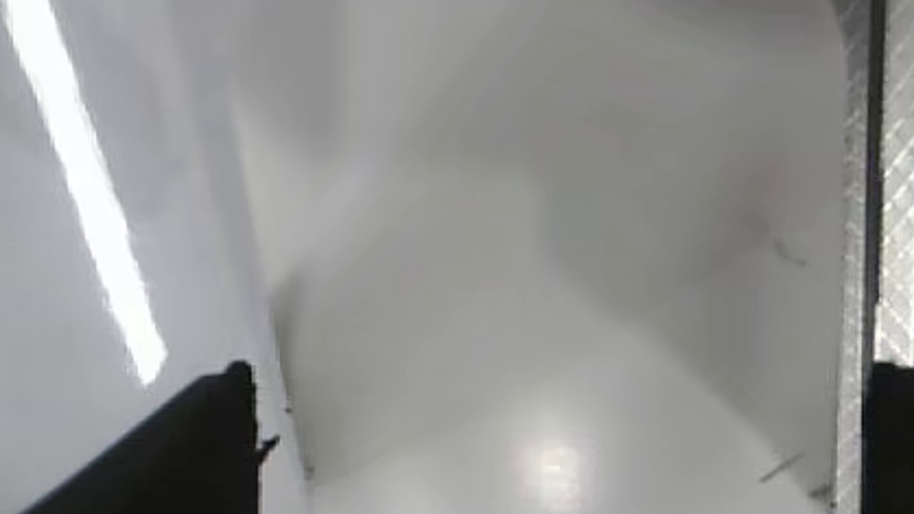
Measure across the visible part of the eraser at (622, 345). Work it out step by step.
Actual size ≈ 6.2 cm
Opposite edges: (280, 345), (829, 345)
Apparent size = 829 - 280 = 549 px
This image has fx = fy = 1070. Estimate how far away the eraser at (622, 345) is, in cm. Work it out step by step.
Distance from the camera = focal length * actual size / apparent size = 1070 * 6.2 / 549 = 12.1 cm
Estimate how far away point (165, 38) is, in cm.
15.4
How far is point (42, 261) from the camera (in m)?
0.175
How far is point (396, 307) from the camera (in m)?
0.121
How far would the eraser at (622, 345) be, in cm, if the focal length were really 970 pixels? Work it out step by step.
Distance from the camera = focal length * actual size / apparent size = 970 * 6.2 / 549 = 11.0 cm
